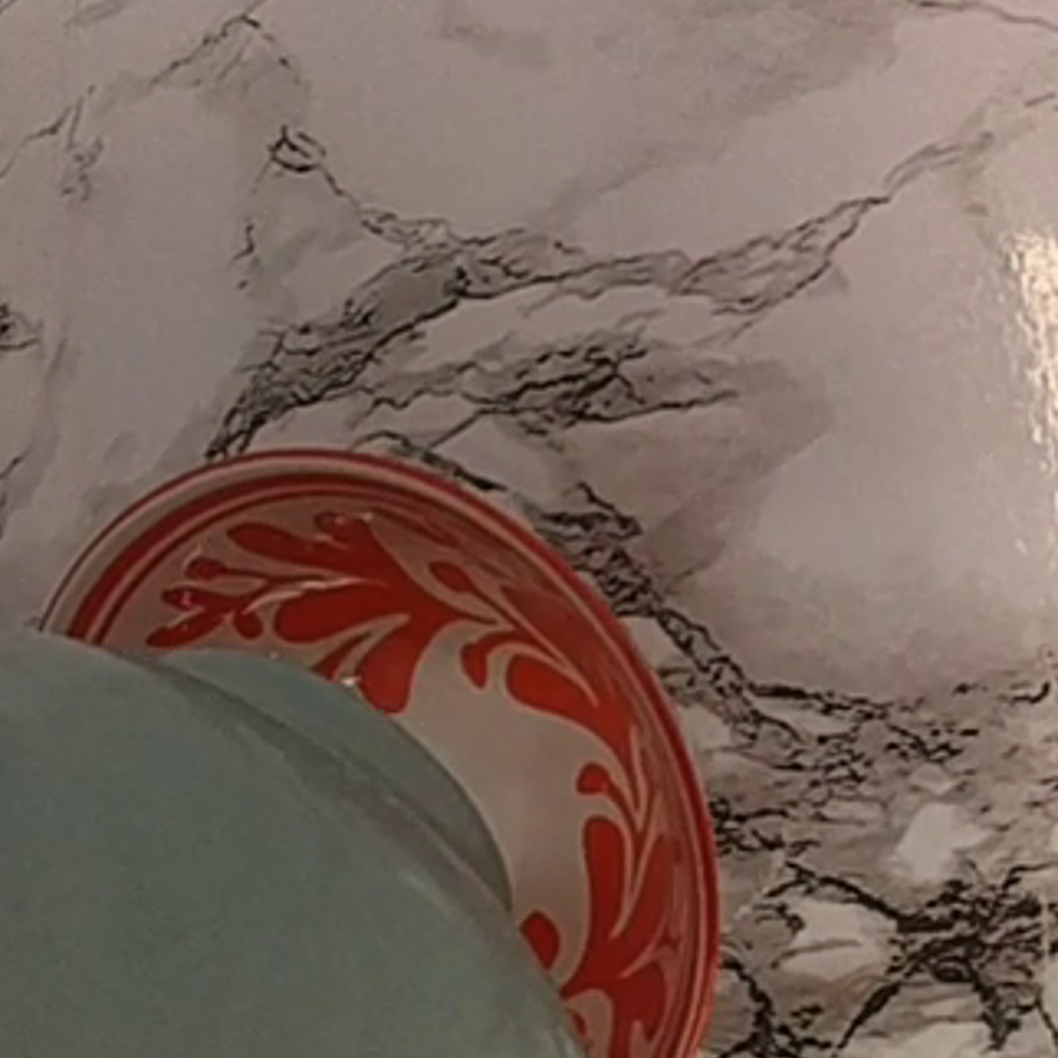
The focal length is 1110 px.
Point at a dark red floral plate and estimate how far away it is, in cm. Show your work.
Position in the image: (346, 563)
Endpoints: (179, 480), (713, 957)
Span in the image = sqrt((713 - 179)^2 + (957 - 480)^2) = 716 px
Real span ≈ 9.9 cm
Depth = focal length * real span / span in the image = 1110 * 9.9 / 716 = 15.3 cm
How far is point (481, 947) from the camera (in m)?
0.077
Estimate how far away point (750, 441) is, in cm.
17.9
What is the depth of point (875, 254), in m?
0.170
